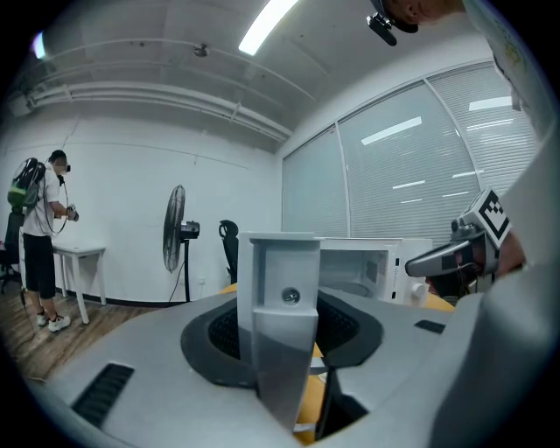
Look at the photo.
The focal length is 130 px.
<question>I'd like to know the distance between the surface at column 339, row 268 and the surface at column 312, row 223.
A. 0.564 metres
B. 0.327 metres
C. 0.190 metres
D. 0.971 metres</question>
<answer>D.</answer>
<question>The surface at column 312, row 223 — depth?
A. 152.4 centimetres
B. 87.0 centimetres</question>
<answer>A.</answer>
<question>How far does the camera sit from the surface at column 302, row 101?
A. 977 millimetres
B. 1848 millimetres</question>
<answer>B.</answer>
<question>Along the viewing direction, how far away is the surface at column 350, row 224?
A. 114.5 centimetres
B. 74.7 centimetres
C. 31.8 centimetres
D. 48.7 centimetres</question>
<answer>A.</answer>
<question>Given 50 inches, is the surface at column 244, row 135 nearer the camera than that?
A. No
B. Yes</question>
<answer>A.</answer>
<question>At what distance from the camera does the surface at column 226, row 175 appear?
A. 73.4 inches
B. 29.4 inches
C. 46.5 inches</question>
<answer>A.</answer>
